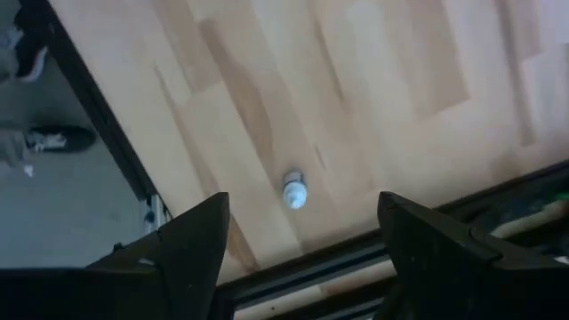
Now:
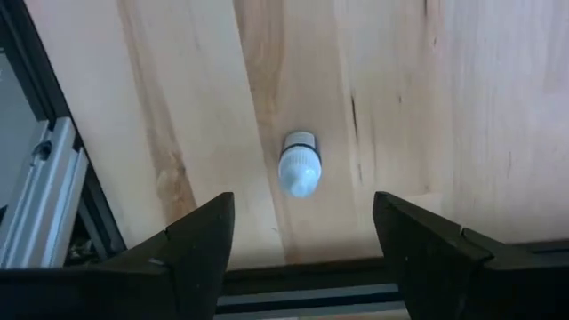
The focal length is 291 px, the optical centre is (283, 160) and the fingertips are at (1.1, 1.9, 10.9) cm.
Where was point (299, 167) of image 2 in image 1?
[295, 193]
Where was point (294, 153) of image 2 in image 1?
[290, 185]
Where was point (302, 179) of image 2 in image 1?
[297, 198]
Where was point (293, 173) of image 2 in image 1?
[292, 197]
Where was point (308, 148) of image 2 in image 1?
[298, 180]
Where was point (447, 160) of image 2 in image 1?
[377, 165]
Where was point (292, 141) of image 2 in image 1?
[288, 179]
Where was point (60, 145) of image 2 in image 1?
[158, 211]
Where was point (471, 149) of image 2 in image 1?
[388, 156]
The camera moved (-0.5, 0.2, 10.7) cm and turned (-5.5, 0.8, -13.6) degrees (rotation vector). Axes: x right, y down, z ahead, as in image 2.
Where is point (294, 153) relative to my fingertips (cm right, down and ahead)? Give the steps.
Match in image 1: (290, 185)
Lens distortion: small, but there's too little parallax to triangulate reliably
Estimated depth: about 11.6 cm
Right of the camera = (x - centre x) * depth / focal length = (294 - 283) * 11.6 / 291 = 0.4 cm
Down from the camera = (y - centre y) * depth / focal length = (153 - 160) * 11.6 / 291 = -0.3 cm
From the fingertips = (right, down, depth) - fingertips = (0.4, -0.3, 11.6) - (1.1, 1.9, 10.9) = (-0.7, -2.2, 0.7) cm
Between the fingers? maybe
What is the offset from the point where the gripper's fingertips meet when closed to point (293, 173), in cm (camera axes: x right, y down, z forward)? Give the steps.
Match in image 1: (292, 197)
Lens distortion: small, but there's too little parallax to triangulate reliably
Estimated depth: about 11.0 cm
Right of the camera = (x - centre x) * depth / focal length = (293 - 283) * 11.0 / 291 = 0.4 cm
Down from the camera = (y - centre y) * depth / focal length = (173 - 160) * 11.0 / 291 = 0.5 cm
From the fingertips = (right, down, depth) - fingertips = (0.4, 0.5, 11.0) - (1.1, 1.9, 10.9) = (-0.7, -1.4, 0.1) cm
Between the fingers? maybe
